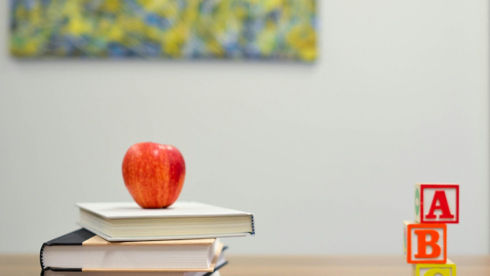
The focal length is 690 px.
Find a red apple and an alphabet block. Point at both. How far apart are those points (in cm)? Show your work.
Red apple: pixel (153, 174), depth ~ 88.1 cm
Alphabet block: pixel (436, 203), depth ~ 79.3 cm
Gap in the image plane ~ 33.8 cm
Depth gap = 88.1 - 79.3 = 8.8 cm
Total distance = sqrt(gap in the image plane**2 + depth gap**2) = sqrt(33.8**2 + 8.8**2) = 34.9 cm
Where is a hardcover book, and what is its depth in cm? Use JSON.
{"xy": [128, 255], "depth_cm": 76.9}
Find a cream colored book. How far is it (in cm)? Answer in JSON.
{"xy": [163, 222], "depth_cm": 78.2}
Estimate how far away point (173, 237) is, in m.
0.781
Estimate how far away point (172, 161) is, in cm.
89.9
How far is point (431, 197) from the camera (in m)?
0.789
